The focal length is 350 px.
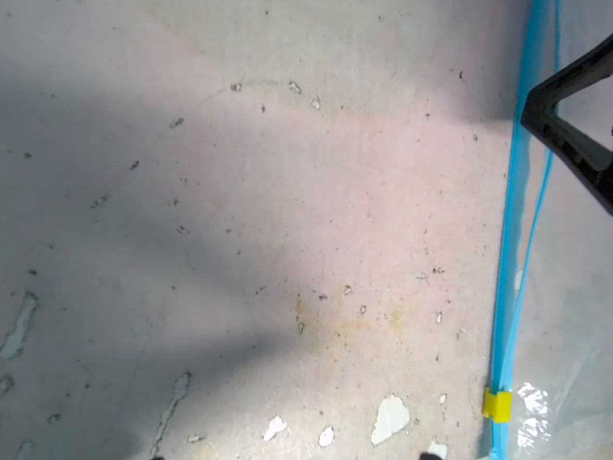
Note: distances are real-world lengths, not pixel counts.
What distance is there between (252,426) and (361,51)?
0.435 ft

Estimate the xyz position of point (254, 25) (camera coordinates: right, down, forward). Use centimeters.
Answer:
(-1.7, -6.0, 12.0)

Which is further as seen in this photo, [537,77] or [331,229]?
[537,77]

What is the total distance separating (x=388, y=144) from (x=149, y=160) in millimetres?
90

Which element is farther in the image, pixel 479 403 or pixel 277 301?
pixel 479 403

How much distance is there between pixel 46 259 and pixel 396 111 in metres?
0.129

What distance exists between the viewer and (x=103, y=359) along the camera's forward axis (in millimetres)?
94

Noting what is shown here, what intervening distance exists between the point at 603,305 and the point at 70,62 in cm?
29.8

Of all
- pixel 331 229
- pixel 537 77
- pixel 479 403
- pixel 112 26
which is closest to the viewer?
pixel 112 26

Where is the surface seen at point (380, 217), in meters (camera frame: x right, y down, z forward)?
(0.029, -0.004, 0.143)

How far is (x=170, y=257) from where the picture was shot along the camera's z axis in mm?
104

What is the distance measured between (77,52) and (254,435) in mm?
119

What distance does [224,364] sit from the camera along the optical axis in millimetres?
111

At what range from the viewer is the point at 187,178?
10.8 centimetres

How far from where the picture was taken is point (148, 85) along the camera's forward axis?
104 millimetres

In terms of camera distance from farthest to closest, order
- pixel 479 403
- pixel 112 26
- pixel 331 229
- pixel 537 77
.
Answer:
pixel 537 77 → pixel 479 403 → pixel 331 229 → pixel 112 26

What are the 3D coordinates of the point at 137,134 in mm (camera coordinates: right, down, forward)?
(-48, -25, 102)

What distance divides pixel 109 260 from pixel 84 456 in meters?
0.052

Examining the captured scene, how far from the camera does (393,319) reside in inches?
5.73

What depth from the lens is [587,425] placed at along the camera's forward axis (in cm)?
22.2

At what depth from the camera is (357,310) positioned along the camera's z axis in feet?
0.449

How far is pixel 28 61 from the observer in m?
0.090

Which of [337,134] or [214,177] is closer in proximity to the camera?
[214,177]
